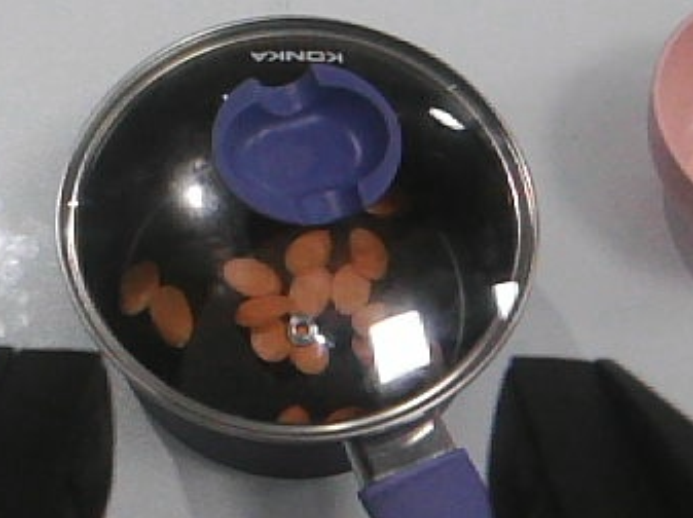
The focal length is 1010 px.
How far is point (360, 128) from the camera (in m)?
0.333
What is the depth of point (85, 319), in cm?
34.3
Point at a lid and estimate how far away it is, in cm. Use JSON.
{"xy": [299, 206], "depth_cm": 31.6}
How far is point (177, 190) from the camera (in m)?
0.411
